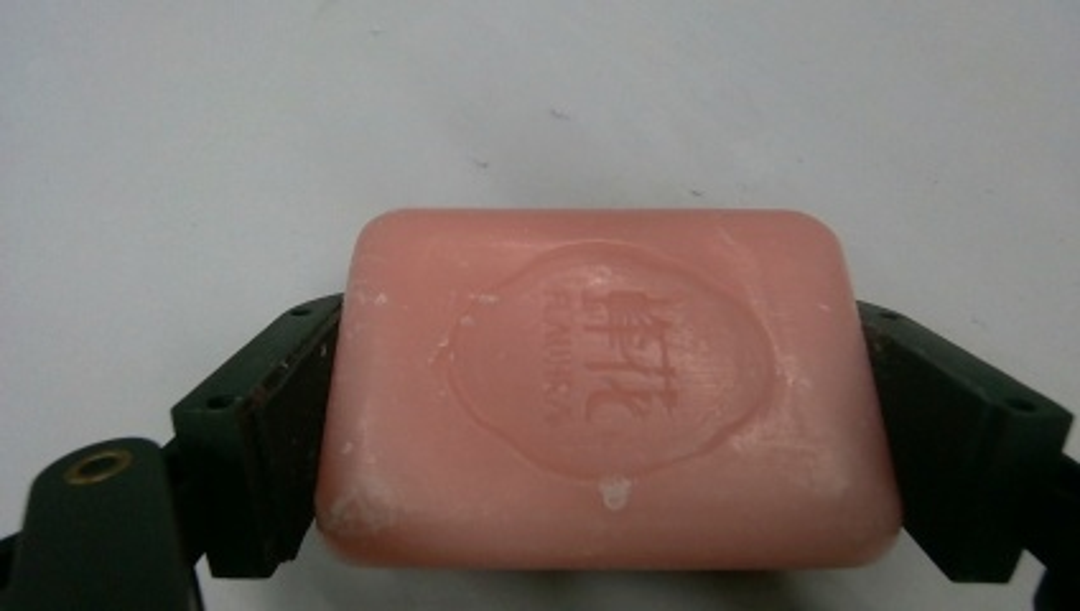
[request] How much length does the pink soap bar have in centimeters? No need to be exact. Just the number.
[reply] 8
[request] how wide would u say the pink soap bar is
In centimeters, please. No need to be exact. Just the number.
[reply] 5
